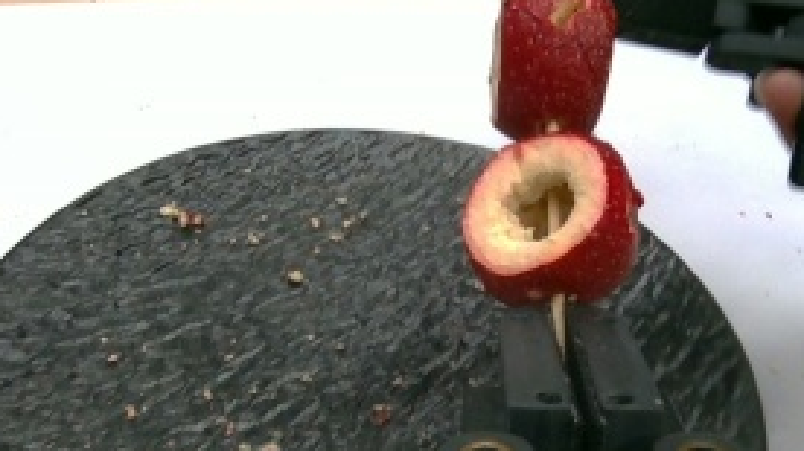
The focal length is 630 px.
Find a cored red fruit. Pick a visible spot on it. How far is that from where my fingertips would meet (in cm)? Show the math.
Where the fingertips would meet: pixel (546, 362), depth ≈ 11.4 cm
Cored red fruit: pixel (531, 263), depth ≈ 9.7 cm
Ahead = object depth − fingertip depth = 9.7 − 11.4 = -1.7 cm
Right of the fingertips ≈ -0.4 cm
Down from the fingertips ≈ -1.6 cm
Total distance = √(ahead² + right² + down²) = √((-1.7)² + (-0.4)² + (-1.6)²) = 2.4 cm
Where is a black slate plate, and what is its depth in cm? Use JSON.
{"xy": [190, 408], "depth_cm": 15.7}
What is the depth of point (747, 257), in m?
0.273
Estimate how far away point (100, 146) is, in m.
0.245
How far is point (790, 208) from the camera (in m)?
0.313
